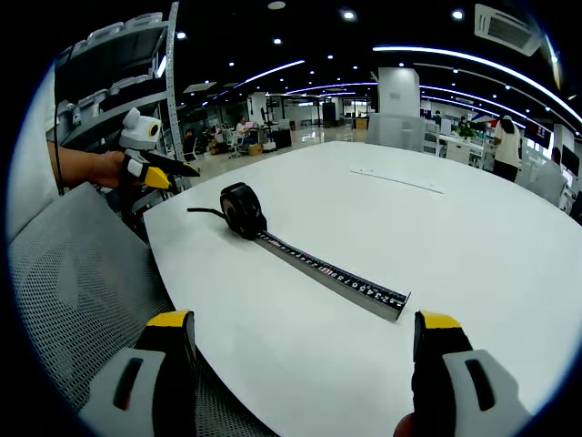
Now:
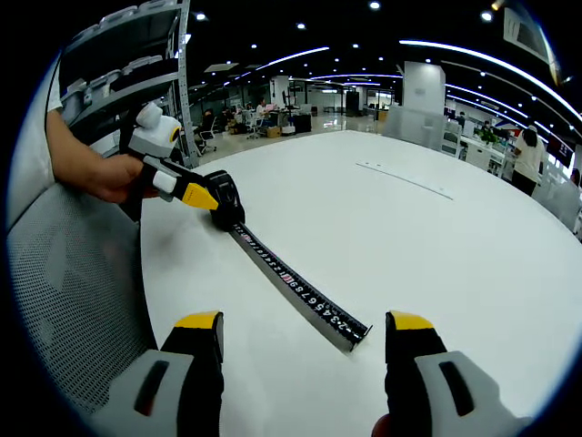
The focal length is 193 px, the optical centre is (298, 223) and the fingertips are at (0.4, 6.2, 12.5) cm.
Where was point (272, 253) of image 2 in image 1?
[304, 253]
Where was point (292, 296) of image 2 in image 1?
[335, 285]
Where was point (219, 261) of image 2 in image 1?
[250, 267]
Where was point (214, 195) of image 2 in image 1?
[237, 206]
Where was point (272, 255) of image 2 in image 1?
[304, 254]
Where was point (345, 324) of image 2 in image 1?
[387, 297]
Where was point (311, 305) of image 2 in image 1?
[355, 289]
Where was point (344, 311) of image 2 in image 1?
[384, 288]
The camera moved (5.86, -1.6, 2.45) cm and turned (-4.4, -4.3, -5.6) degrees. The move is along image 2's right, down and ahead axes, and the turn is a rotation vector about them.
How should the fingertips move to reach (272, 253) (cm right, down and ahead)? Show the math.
Same point in image 1: (304, 253)
Lens distortion: small
Corrected for the turn = (304, 253) rotated by (4.4, 4.3, 5.6) degrees = (316, 239)
Parallax in x = 316 - 272 = 44 px
Pixels from centre = 316 - 298 = 18 px
Depth = (focal length · move right - pixels from centre · move ahead) / parallax = (193 · 5.86 - 18 · 2.45) / 44 = (1130.98 - 44.1) / 44 = 1086.88 / 44 = 24.7 cm
Right of the camera = (x - centre x) · depth / focal length = (272 - 298) · 24.7 / 193 = -3.3 cm
Down from the camera = (y - centre y) · depth / focal length = (253 - 223) · 24.7 / 193 = 3.8 cm
Offset = (right, down, depth) - fingertips = (-3.3, 3.8, 24.7) - (0.4, 6.2, 12.5) = (-3.7, -2.4, 12.2) cm
If I closed now, would that point be between the fingertips? no
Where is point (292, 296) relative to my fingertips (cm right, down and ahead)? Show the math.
Same point in image 1: (335, 285)
Lens distortion: small
Corrected for the turn = (335, 285) rotated by (4.4, 4.3, 5.6) degrees = (344, 274)
Parallax in x = 344 - 292 = 52 px
Pixels from centre = 344 - 298 = 46 px
Depth = (focal length · move right - pixels from centre · move ahead) / parallax = (193 · 5.86 - 46 · 2.45) / 52 = (1130.98 - 112.7) / 52 = 1018.28 / 52 = 19.6 cm
Right of the camera ≈ -0.7 cm
Down from the camera ≈ 7.8 cm
Offset = (right, down, depth) - fingertips = (-0.7, 7.8, 19.6) - (0.4, 6.2, 12.5) = (-1.1, 1.6, 7.1) cm
If I closed now, would that point be between the fingertips? no
